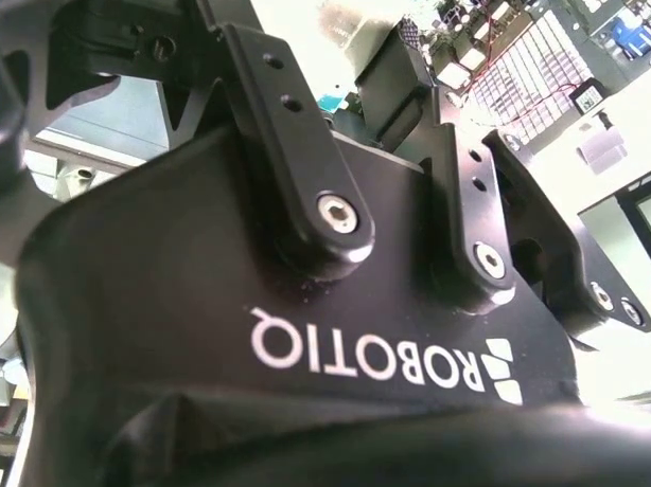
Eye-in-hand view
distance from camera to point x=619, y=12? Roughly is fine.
From the viewpoint of this photo, point x=619, y=12 is 9 in away.
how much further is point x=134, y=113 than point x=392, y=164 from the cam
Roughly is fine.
Subtracting the depth of point x=392, y=164 from that of point x=134, y=113 gives 6 in.
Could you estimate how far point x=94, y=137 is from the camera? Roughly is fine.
Looking through the camera, point x=94, y=137 is about 9 in away.
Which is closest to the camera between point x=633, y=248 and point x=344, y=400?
In this photo, of point x=633, y=248 and point x=344, y=400, the one closer to the camera is point x=344, y=400.
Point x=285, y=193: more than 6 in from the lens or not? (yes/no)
No
